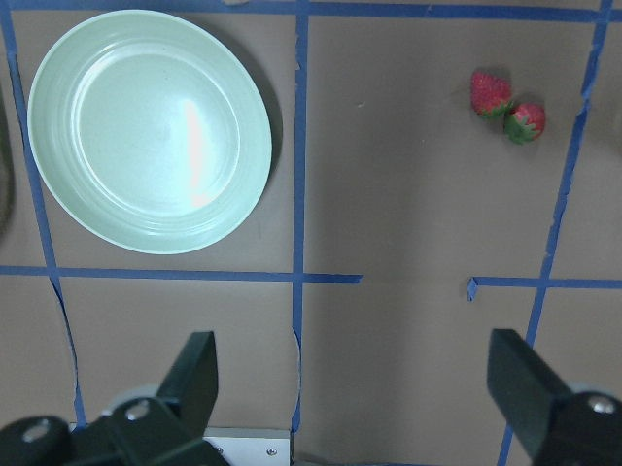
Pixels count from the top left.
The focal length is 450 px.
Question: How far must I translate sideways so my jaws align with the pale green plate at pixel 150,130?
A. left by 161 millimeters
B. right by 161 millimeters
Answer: A. left by 161 millimeters

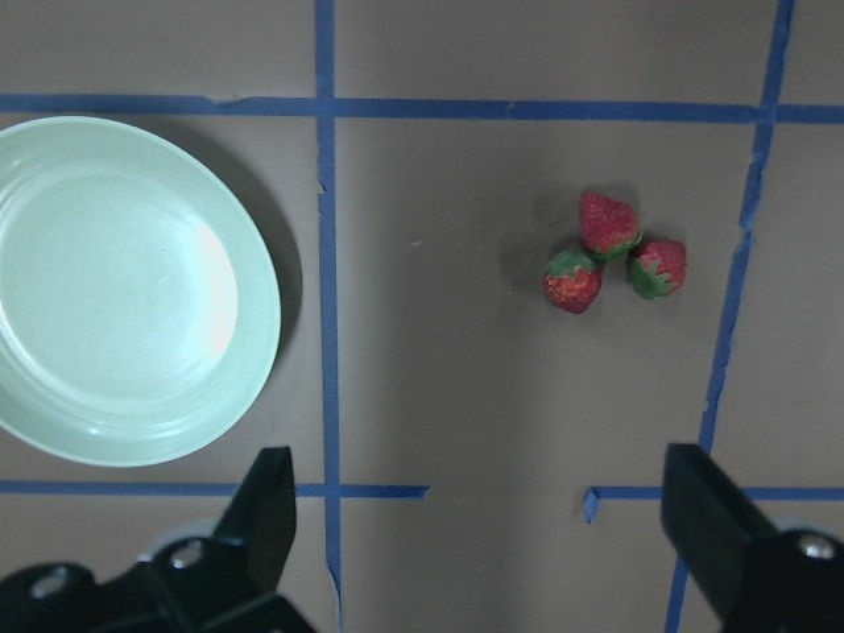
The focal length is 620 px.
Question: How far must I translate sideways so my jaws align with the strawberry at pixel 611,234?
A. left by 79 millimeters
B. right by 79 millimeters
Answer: B. right by 79 millimeters

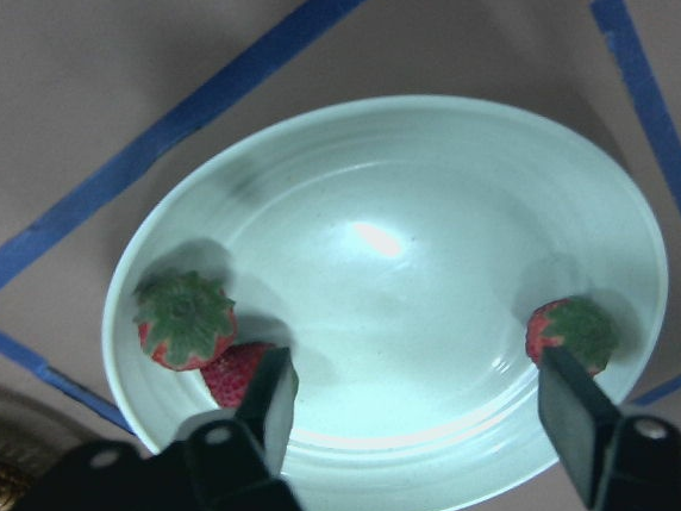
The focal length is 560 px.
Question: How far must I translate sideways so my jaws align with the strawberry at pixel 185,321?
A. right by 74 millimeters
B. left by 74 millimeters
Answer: B. left by 74 millimeters

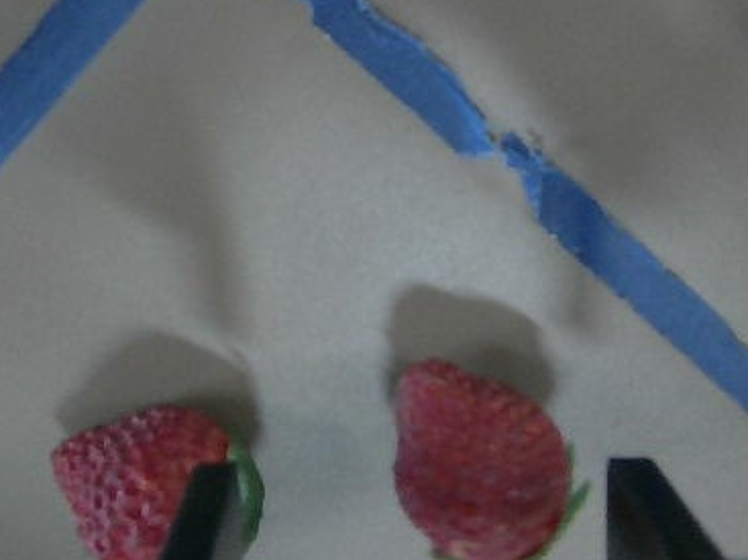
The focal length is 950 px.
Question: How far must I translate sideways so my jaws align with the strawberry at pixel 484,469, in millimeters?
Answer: right by 10 millimeters

